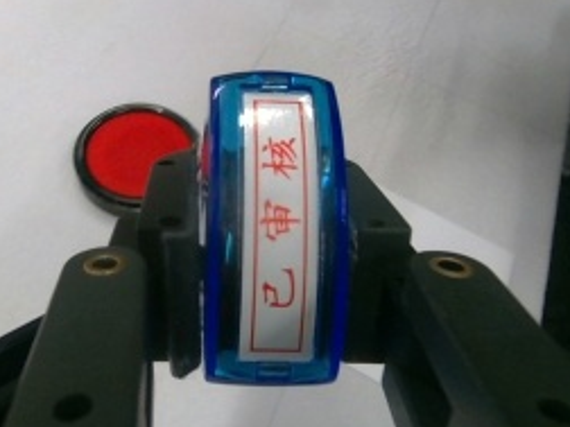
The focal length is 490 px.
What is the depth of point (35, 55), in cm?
29.9
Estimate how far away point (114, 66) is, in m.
0.302
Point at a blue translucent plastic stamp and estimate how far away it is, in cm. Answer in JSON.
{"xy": [272, 152], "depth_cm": 8.7}
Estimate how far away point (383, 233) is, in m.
0.084
